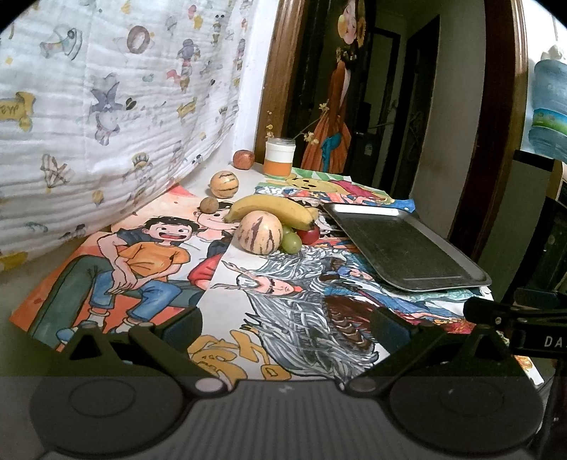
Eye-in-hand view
### Estimate the distance between the camera and the empty metal tray. (in cm)
42.0 centimetres

### Do you see a patterned white cloth anywhere? Yes or no?
Yes

### Find a small brown fruit and give the pixel.
column 208, row 204

